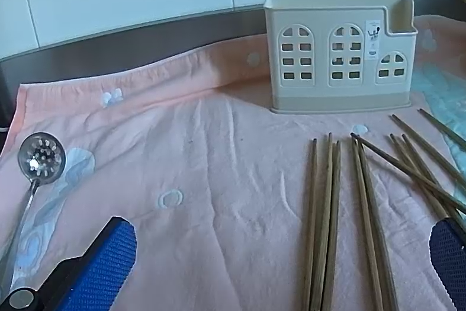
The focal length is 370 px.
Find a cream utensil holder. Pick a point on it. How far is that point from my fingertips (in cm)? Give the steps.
Where the fingertips would meet: at (282, 213), depth ≈ 13.1 cm
Cream utensil holder: at (342, 54), depth ≈ 44.2 cm
Forward = object depth − fingertip depth = 44.2 − 13.1 = 31.1 cm
Right of the fingertips ≈ 7.3 cm
Down from the fingertips ≈ -11.3 cm
Distance = √(forward² + right² + down²) = √(31.1² + 7.3² + (-11.3)²) = 33.9 cm
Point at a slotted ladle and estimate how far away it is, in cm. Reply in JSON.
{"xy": [33, 186], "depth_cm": 35.7}
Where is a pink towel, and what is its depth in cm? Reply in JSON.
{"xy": [190, 186], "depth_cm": 36.3}
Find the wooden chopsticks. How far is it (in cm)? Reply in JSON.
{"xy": [375, 209], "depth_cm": 31.5}
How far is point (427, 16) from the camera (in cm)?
61.8
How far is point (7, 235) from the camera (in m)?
0.287
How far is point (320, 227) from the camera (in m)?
0.308
